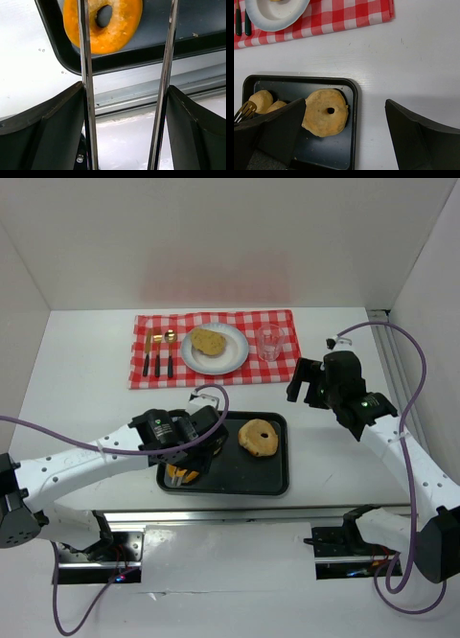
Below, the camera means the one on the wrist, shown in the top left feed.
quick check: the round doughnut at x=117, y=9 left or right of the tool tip Confirmed: left.
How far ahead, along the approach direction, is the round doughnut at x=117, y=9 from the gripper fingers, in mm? Approximately 109 millimeters.
